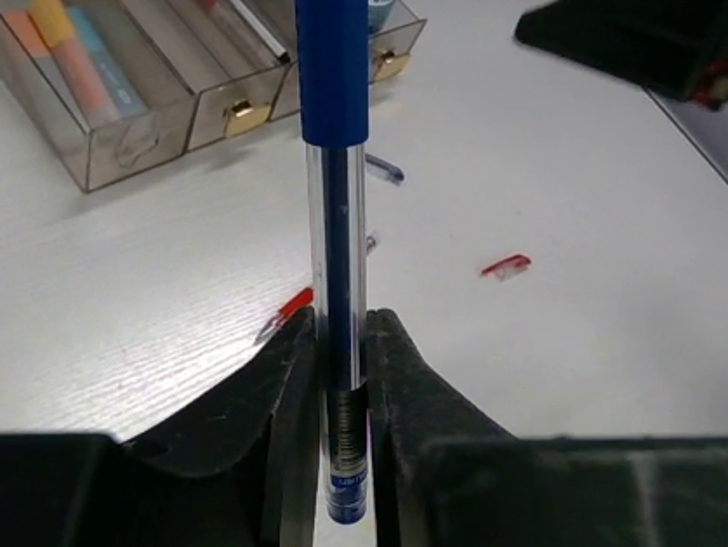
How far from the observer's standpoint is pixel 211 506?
0.168 feet

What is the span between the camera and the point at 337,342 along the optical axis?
120 millimetres

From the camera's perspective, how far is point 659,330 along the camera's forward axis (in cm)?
59.3

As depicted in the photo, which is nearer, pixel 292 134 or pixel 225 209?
pixel 225 209

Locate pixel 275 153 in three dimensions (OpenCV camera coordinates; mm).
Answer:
(-69, -94, 530)

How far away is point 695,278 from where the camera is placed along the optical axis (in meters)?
0.649

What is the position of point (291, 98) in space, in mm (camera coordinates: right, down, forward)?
(-58, -138, 531)

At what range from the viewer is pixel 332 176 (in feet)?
0.340

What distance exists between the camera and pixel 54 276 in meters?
0.416

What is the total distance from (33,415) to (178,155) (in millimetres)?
206

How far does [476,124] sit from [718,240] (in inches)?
11.22

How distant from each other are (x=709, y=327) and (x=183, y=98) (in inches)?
19.69

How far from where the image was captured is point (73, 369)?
394 mm

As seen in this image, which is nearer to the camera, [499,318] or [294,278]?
[294,278]

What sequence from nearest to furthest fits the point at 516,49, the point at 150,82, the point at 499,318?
the point at 150,82 → the point at 499,318 → the point at 516,49

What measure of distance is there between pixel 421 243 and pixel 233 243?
0.495ft

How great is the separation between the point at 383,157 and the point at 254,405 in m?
0.495

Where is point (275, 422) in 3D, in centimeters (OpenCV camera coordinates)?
(-1.1, 1.9, 8.6)

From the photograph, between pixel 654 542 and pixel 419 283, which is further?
pixel 419 283

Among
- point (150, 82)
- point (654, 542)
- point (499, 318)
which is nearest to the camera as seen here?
point (654, 542)

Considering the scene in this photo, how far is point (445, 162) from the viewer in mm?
598

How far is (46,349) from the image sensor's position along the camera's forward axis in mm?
394

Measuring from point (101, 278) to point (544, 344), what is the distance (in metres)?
0.331
